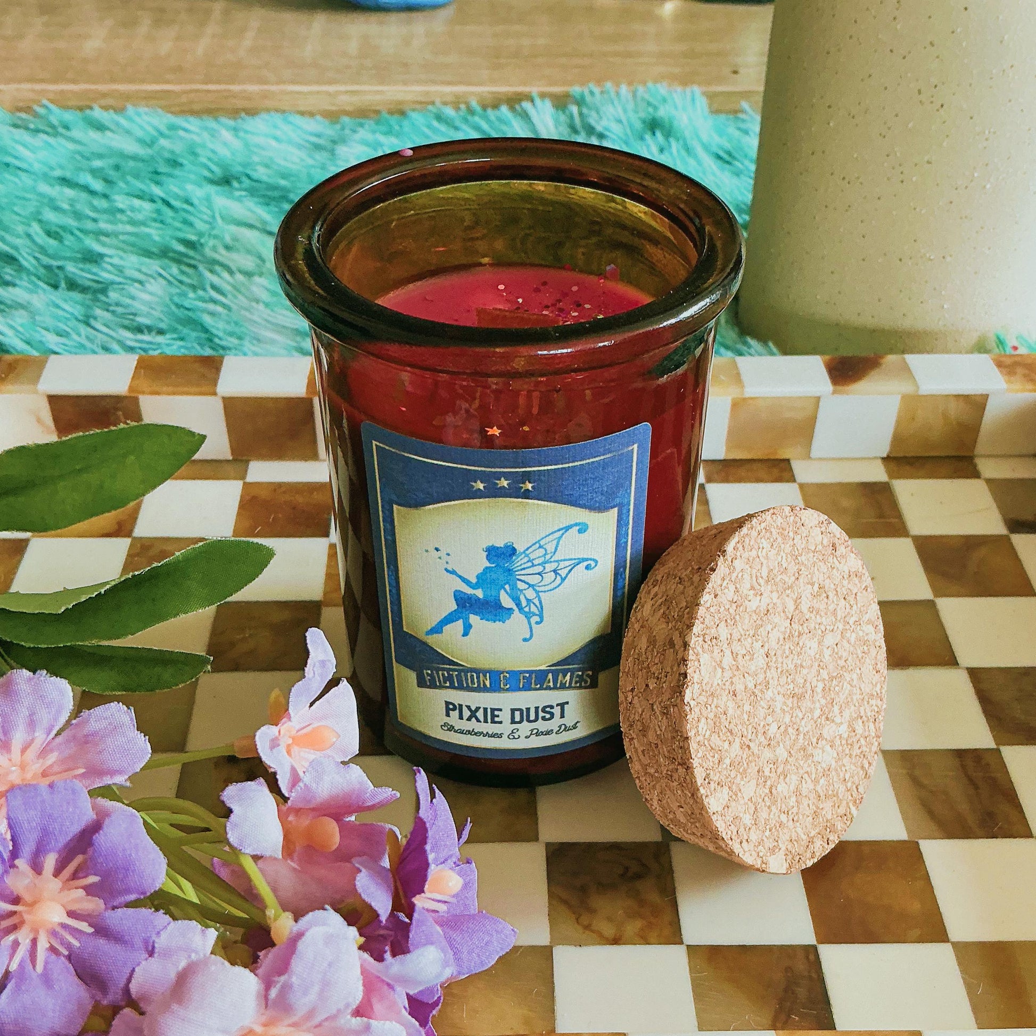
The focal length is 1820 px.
For the round cork disc, the width is 2.5 inches.
The object referred to as the amber glass candle jar is roughly 4.5 inches long.
The actual length of the glass jar rim is close to 3.3 inches.
The overall length of the purple flower at (431, 901) works out to 1.6 inches.
